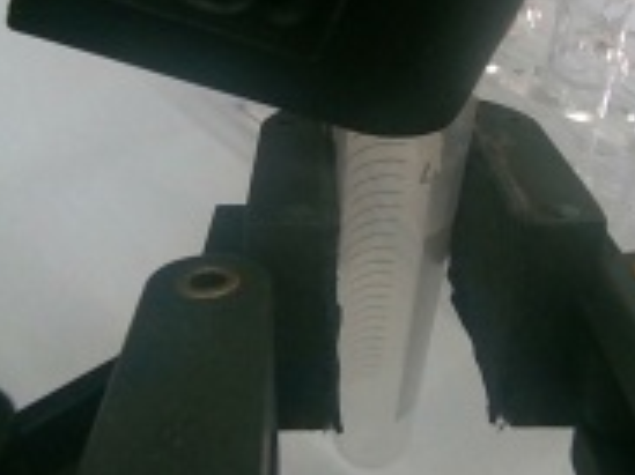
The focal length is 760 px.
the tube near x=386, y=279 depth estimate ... 9.3 centimeters
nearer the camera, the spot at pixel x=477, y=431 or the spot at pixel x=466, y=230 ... The spot at pixel x=466, y=230
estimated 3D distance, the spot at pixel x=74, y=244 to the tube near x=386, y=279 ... 15.3 centimeters
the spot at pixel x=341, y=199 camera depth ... 8.5 centimeters
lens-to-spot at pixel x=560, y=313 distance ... 7.8 centimeters
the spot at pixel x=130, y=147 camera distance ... 24.9 centimeters
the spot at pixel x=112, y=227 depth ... 22.8 centimeters
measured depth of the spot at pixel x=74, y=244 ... 22.4 centimeters
